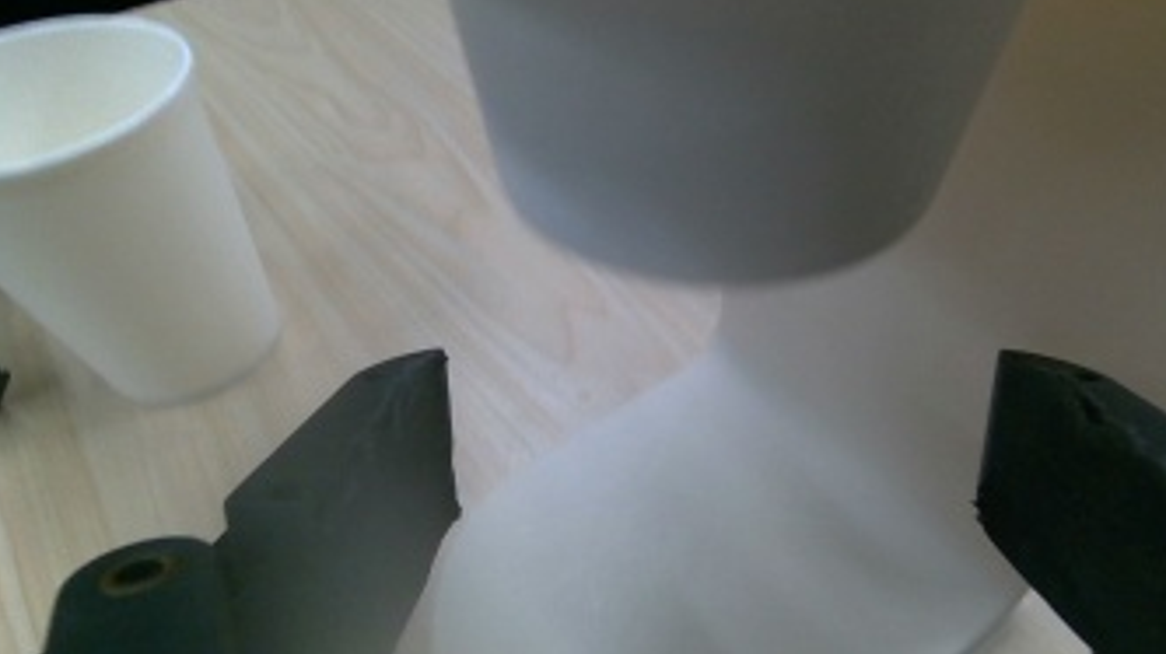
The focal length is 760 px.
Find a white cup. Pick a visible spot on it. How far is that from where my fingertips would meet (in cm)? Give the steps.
Where the fingertips would meet: at (710, 393), depth ≈ 11.2 cm
White cup: at (71, 187), depth ≈ 17.7 cm
Ahead = object depth − fingertip depth = 17.7 − 11.2 = 6.5 cm
Right of the fingertips ≈ -14.4 cm
Down from the fingertips ≈ -4.5 cm
Distance = √(ahead² + right² + down²) = √(6.5² + (-14.4)² + (-4.5)²) = 16.4 cm
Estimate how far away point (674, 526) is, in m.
0.190
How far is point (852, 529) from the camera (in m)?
0.184
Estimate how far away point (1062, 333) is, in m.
0.124
